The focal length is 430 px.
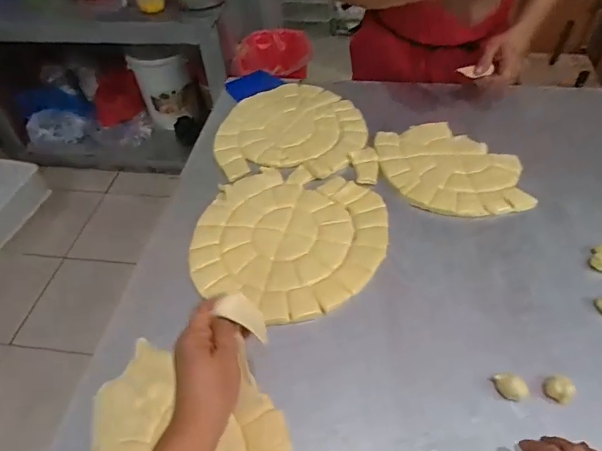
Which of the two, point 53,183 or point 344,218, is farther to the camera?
point 53,183

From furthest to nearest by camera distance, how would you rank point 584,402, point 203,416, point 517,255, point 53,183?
point 53,183 → point 517,255 → point 584,402 → point 203,416

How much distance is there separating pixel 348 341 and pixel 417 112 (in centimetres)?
60.2

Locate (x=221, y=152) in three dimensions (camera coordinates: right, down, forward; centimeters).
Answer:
(-16.1, -14.7, 87.5)

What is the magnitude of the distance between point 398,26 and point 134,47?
5.330ft

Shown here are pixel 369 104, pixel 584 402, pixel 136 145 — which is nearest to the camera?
pixel 584 402

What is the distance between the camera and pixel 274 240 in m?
0.706

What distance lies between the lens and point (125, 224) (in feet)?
6.743

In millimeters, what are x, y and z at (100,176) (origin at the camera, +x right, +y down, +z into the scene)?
(-952, -232, 2061)

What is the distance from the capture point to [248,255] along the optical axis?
68.2 cm

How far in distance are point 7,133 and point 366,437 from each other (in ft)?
8.403

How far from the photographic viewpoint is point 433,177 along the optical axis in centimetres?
77.9

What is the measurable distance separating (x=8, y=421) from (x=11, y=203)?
969 mm

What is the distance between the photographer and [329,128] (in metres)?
0.905

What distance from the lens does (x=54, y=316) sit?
1.677 metres

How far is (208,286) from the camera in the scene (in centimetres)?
63.4

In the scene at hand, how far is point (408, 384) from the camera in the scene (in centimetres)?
54.9

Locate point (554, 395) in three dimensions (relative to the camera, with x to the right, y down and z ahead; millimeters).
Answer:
(303, 203, 515)

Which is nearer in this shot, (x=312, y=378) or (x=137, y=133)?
(x=312, y=378)

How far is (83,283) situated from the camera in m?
1.828

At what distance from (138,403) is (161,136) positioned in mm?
1963

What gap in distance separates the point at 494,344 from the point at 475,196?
0.270 metres
